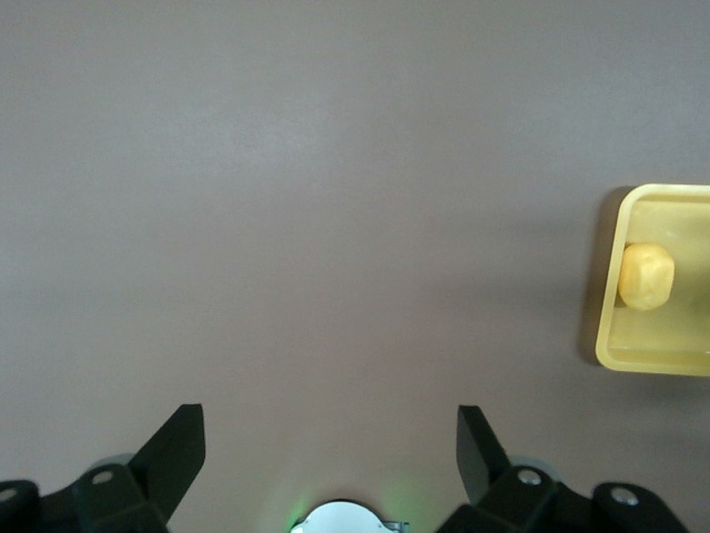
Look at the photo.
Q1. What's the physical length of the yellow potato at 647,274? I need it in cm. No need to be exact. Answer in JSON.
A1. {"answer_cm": 9}

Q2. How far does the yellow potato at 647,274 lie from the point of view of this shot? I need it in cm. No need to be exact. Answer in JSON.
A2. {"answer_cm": 56}

